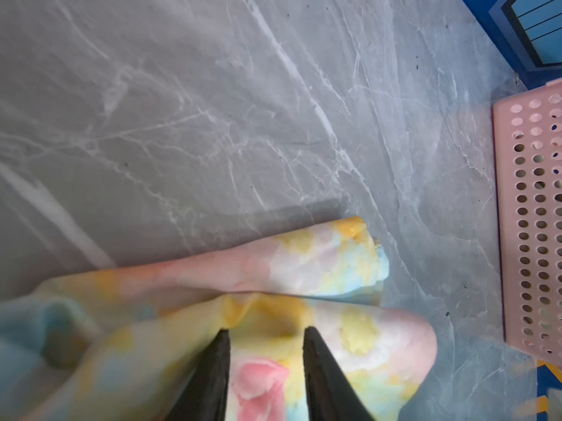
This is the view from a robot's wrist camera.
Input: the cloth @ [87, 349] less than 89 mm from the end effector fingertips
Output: Yep
